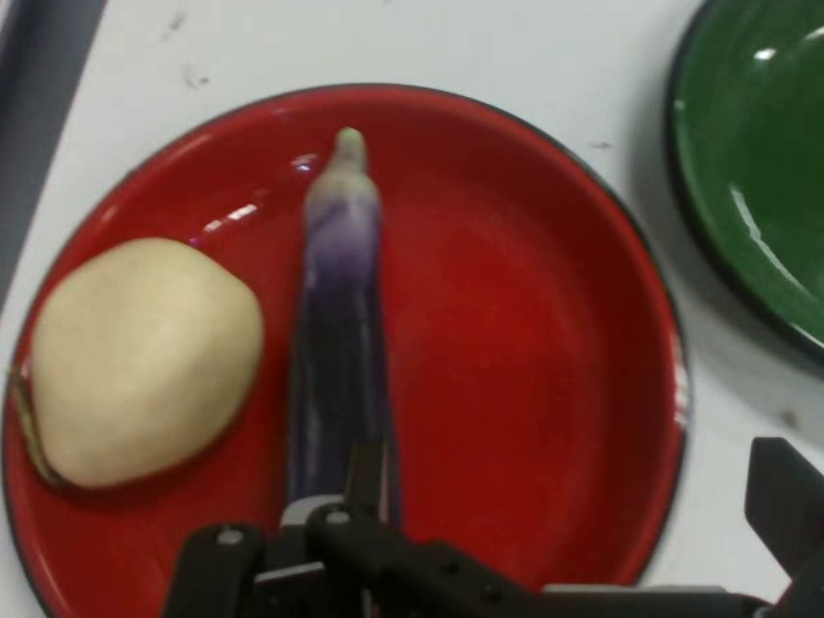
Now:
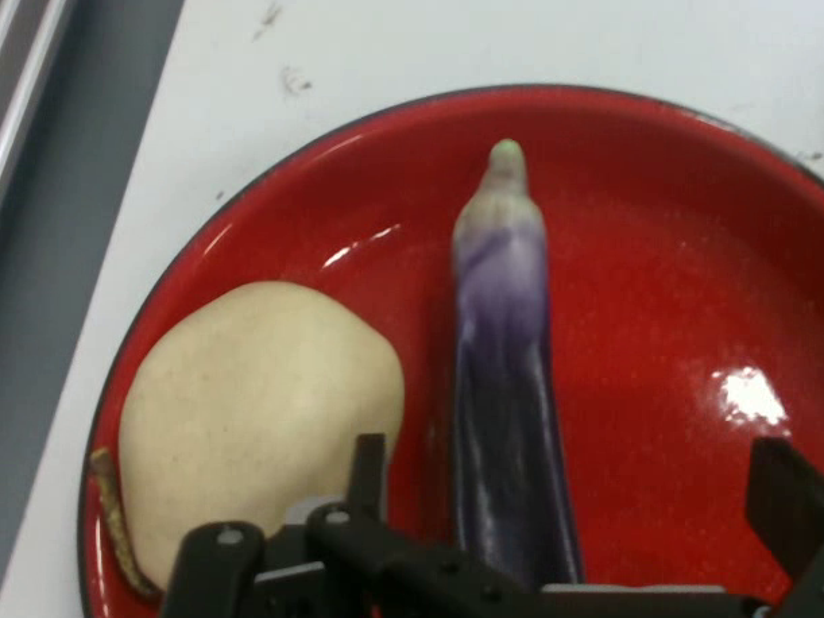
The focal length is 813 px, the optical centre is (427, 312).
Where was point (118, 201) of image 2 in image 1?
[43, 175]
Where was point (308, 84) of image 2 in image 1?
[206, 79]
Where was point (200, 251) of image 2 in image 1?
[102, 213]
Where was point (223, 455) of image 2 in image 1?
[104, 365]
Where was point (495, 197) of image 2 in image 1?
[338, 174]
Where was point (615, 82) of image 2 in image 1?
[454, 84]
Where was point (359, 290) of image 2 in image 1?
[237, 249]
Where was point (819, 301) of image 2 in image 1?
[581, 258]
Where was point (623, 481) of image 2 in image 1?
[430, 395]
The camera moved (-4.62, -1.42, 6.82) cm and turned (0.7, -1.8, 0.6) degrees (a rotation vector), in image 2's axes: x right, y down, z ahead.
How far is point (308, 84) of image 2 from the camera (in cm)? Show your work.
In image 1: (206, 79)
Lens distortion: small
Without the rotation = (206, 79) rotated by (-0.7, 1.8, -0.6) degrees = (232, 94)
Shift in x = 232 - 308 = -76 px
Pixels from centre = 232 - 427 = -195 px
Depth = (focal length * move right - pixels from centre * move ahead) / shift = (813 * (-4.62) - (-195) * 6.82) / (-76) = (-3756.06 - (-1329.9)) / (-76) = -2426.16 / (-76) = 31.9 cm
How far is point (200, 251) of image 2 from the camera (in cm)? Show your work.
In image 1: (102, 213)
Lens distortion: small
Without the rotation = (102, 213) rotated by (-0.7, 1.8, -0.6) degrees = (131, 227)
Shift in x = 131 - 200 = -69 px
Pixels from centre = 131 - 427 = -296 px
Depth = (focal length * move right - pixels from centre * move ahead) / shift = (813 * (-4.62) - (-296) * 6.82) / (-69) = (-3756.06 - (-2018.72)) / (-69) = -1737.34 / (-69) = 25.2 cm
